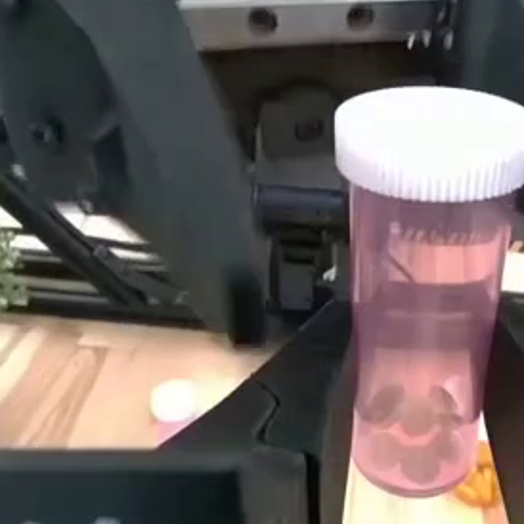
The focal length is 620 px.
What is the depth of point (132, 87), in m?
0.076
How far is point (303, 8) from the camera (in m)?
0.119
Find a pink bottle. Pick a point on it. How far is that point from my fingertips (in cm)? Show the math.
Where the fingertips would meet: at (410, 325), depth ≈ 10.9 cm
Pink bottle: at (433, 142), depth ≈ 7.6 cm
Forward = object depth − fingertip depth = 7.6 − 10.9 = -3.3 cm
Right of the fingertips ≈ 0.0 cm
Down from the fingertips ≈ -2.8 cm
Distance = √(forward² + right² + down²) = √((-3.3)² + 0.0² + (-2.8)²) = 4.3 cm
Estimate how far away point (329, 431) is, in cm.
6.8
